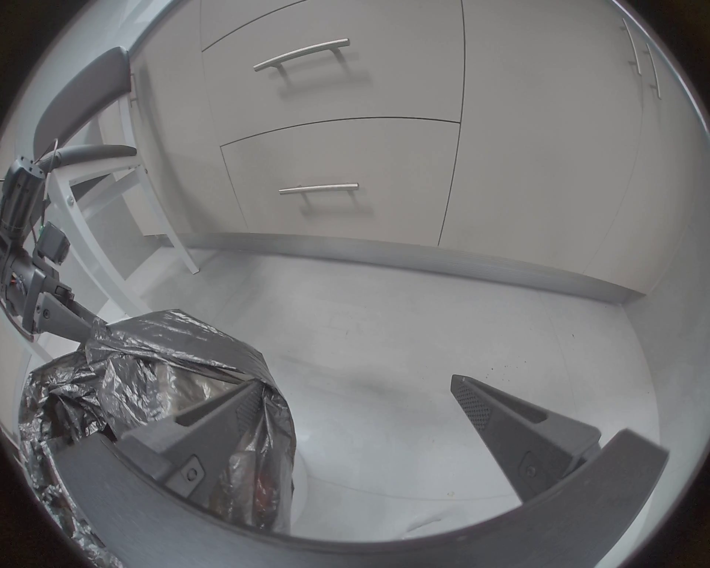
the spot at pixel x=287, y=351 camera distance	34.1 cm
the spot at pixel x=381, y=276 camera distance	47.9 cm
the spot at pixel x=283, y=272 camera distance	51.1 cm
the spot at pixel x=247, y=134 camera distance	27.9 cm
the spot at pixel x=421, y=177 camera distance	28.1 cm
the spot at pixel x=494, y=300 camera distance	40.0 cm
